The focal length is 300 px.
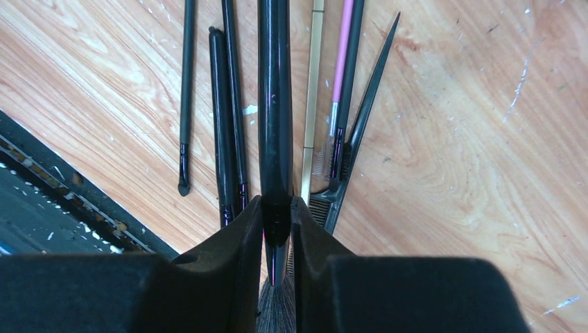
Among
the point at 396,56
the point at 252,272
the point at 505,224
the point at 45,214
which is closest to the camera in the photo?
the point at 252,272

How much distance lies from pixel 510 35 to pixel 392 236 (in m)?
0.13

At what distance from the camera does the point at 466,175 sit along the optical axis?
183 millimetres

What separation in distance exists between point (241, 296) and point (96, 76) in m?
0.17

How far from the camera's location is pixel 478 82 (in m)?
0.17

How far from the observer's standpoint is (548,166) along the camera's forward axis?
17.7cm

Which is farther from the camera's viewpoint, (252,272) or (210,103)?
(210,103)

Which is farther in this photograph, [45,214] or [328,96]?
[45,214]

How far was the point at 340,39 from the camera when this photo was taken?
159 millimetres

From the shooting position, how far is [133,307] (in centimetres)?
3.0

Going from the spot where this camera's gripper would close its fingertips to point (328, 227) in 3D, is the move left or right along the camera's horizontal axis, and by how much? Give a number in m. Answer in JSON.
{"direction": "right", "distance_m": 0.031}

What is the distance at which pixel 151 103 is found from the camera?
183mm

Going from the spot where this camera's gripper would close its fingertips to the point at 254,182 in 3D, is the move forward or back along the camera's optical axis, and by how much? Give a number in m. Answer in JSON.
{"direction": "forward", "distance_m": 0.047}

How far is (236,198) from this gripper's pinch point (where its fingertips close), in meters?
0.06

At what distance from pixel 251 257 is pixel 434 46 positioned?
14.7 cm

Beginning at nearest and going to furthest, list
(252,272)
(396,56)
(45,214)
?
(252,272), (396,56), (45,214)

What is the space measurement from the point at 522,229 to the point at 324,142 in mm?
143

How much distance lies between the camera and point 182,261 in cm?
7.1

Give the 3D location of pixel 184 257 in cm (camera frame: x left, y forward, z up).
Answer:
(2.6, 7.3, -2.3)

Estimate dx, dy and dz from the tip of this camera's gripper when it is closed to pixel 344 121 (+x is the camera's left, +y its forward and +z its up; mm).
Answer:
(-36, 23, 45)

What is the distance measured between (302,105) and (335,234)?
0.09 m

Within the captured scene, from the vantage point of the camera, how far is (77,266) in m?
0.03

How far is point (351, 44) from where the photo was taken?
0.16 meters

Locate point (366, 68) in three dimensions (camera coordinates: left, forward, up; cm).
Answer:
(-4.2, 16.7, 5.4)

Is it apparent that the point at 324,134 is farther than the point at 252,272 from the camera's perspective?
Yes

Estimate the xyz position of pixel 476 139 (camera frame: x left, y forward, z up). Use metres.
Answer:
(-0.110, 0.175, 0.015)

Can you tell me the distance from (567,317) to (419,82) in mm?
206
